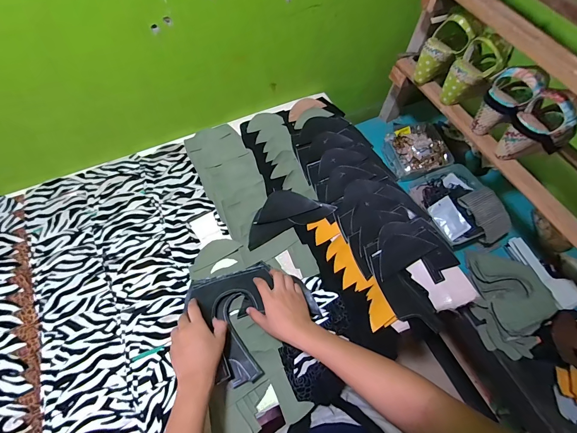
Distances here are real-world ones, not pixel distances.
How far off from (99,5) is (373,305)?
2.220 ft

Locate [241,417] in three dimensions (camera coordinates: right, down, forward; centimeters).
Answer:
(-7.5, 32.2, 50.0)

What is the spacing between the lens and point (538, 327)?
0.698 metres

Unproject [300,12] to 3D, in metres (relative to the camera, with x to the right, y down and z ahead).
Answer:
(0.025, -0.424, 0.648)

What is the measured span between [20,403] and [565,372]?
1.007 meters

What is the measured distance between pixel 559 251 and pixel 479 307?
299 millimetres

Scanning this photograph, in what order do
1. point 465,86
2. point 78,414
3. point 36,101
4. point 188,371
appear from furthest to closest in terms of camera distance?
point 465,86 > point 36,101 > point 78,414 > point 188,371

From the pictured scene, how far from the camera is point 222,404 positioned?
1.647 feet

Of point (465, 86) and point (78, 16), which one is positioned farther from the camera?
point (465, 86)

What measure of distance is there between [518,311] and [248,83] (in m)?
0.820

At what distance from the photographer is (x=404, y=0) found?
766mm

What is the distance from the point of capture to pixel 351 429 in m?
0.440

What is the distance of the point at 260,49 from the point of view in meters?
0.665

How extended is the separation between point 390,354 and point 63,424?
54.0cm

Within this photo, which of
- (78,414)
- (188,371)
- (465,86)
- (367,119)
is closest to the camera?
(188,371)

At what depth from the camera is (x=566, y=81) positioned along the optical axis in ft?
1.657

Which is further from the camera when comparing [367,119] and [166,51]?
[367,119]

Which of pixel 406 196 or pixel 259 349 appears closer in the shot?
pixel 259 349

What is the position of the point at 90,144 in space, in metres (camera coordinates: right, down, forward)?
(-0.427, -0.154, 0.672)

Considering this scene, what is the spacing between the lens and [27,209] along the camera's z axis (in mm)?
648

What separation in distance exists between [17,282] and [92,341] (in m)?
0.192

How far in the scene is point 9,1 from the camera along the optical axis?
16.57 inches

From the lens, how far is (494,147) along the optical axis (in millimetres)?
651
